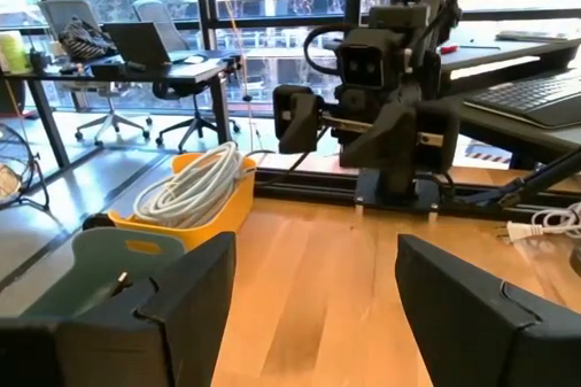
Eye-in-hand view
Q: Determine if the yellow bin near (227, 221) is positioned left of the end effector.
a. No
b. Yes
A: b
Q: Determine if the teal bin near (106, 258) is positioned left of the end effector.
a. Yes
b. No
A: a
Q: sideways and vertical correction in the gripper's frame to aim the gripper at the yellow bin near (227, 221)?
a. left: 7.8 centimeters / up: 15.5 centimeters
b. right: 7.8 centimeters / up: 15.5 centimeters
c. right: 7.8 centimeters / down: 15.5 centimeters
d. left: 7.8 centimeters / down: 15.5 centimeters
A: d
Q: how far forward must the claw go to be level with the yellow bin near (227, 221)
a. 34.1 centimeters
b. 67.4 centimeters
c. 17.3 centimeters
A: a
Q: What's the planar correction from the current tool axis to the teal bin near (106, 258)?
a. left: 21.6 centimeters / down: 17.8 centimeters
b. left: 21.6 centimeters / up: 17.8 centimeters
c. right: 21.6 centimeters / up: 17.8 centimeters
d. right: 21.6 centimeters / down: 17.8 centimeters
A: a
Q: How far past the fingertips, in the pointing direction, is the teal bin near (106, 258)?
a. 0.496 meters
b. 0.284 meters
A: b
